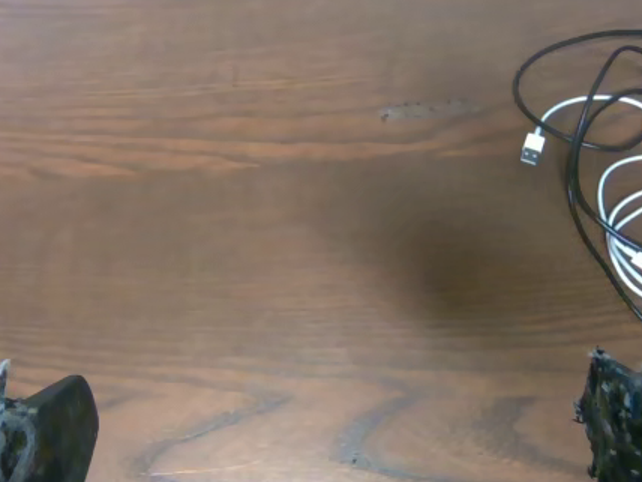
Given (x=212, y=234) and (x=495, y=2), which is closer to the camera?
(x=212, y=234)

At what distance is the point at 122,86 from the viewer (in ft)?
1.461

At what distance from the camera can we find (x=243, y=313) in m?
0.351

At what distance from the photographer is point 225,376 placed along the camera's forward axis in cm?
33.6

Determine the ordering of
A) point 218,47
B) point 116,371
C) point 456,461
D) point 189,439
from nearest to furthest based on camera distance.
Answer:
point 456,461
point 189,439
point 116,371
point 218,47

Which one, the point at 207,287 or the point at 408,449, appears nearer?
the point at 408,449

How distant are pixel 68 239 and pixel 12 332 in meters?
0.080

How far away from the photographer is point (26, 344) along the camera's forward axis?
1.188ft

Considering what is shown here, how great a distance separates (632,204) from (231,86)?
1.091 feet

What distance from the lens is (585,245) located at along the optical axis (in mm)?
339

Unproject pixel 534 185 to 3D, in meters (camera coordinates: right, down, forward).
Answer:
(0.159, -0.041, 0.361)

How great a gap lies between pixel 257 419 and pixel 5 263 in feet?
0.798

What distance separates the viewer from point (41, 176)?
0.418 metres

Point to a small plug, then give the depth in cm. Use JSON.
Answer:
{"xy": [531, 150], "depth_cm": 36.9}

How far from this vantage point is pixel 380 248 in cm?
35.7

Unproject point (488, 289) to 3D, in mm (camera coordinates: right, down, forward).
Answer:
(116, 33, 337)

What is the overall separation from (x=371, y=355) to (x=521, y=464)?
0.112m

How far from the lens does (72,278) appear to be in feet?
1.240
